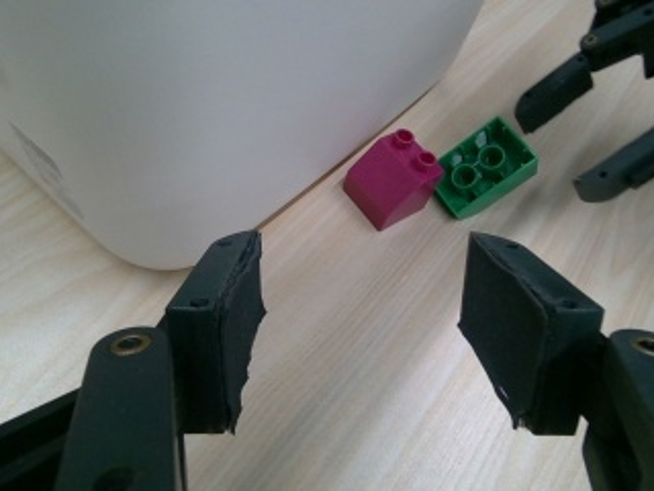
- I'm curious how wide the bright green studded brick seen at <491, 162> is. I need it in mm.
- roughly 34 mm
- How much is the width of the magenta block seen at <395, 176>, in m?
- roughly 0.041 m
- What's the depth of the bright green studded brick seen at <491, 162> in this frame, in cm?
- roughly 23.5 cm
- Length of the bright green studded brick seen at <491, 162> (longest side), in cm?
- roughly 5.2 cm
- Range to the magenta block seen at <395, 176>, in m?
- roughly 0.208 m
